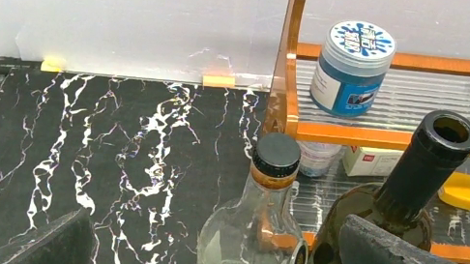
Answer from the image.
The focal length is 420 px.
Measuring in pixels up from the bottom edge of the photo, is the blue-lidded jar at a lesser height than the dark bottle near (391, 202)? no
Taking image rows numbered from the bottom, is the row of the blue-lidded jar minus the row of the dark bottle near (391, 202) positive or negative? positive
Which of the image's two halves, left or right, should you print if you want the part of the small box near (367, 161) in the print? right
